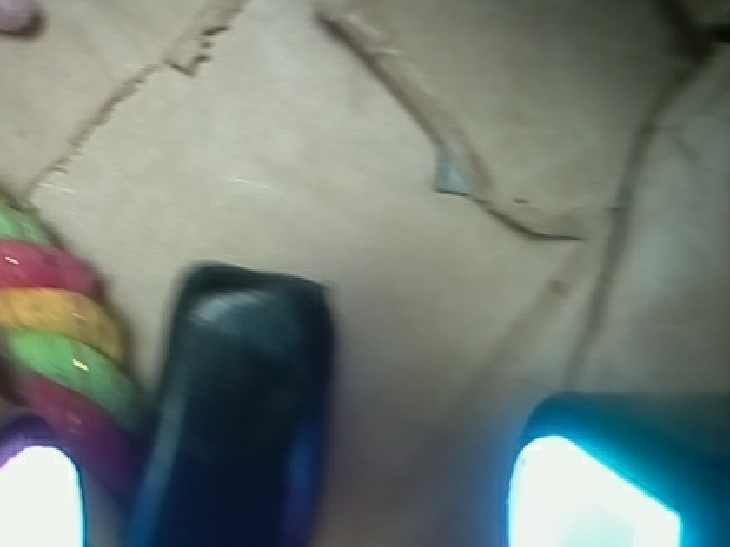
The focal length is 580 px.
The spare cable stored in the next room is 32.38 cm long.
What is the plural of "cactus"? Cacti or cactuses
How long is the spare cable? The spare cable is 32.38 cm long.
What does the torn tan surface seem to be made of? Cardboard or brown paper
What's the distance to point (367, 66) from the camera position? 11.7 centimeters
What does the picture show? A close, blurry view of a creased and torn tan surface with a dark rounded object, a twisted multicolored item at the left, and bright glare at the bottom corners.
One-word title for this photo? Closeup
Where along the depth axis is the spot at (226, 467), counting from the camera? 7.8 centimeters
